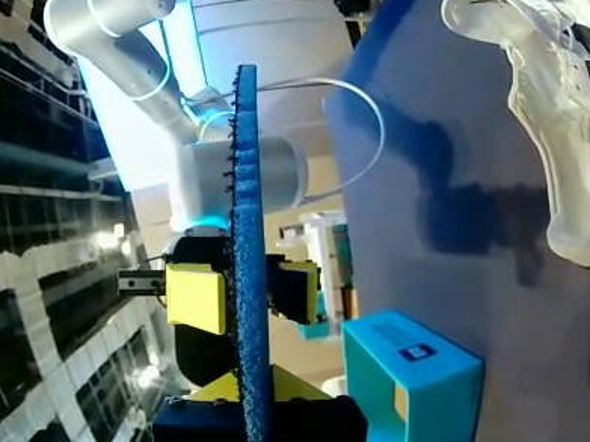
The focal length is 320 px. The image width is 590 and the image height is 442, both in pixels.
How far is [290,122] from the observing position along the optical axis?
2172 millimetres

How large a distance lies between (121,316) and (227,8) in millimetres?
5609

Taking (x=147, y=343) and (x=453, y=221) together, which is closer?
(x=453, y=221)

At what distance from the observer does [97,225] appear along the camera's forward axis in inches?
203.21

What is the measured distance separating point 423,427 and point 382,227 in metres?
0.486

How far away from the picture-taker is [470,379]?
15.28 inches

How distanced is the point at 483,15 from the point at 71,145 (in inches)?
245.79

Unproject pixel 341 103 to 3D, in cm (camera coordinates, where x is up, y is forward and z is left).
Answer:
(34.7, 89.2, -14.2)

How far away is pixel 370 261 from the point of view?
0.881 metres

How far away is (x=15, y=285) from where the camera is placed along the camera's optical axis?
304.0 cm

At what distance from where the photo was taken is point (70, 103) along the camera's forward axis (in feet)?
15.156

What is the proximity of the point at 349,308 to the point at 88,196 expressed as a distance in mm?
5258

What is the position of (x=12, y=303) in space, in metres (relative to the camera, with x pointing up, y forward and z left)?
(-1.049, 2.913, 3.747)

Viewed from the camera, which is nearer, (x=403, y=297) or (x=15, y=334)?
(x=403, y=297)

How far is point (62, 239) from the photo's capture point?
13.773ft

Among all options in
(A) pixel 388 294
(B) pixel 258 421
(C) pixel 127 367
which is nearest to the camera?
(B) pixel 258 421

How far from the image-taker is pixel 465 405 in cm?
38.6

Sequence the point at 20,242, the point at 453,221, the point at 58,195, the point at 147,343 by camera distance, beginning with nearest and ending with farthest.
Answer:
the point at 453,221 < the point at 20,242 < the point at 58,195 < the point at 147,343

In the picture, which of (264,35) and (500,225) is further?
(264,35)

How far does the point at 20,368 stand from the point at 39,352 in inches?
18.23

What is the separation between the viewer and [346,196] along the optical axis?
1016 mm

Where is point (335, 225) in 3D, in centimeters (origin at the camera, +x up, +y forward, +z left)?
(-2.7, 197.4, -25.3)

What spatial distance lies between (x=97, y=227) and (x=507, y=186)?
623.0 cm
